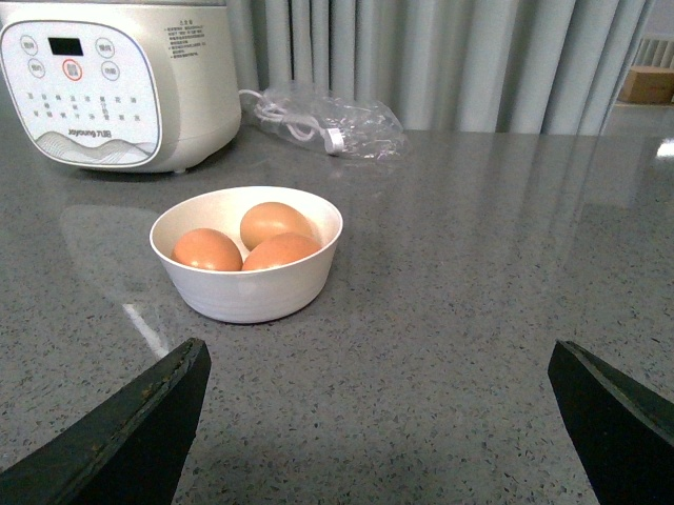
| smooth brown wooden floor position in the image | can't see any smooth brown wooden floor |
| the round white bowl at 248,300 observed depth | 9.1 in |
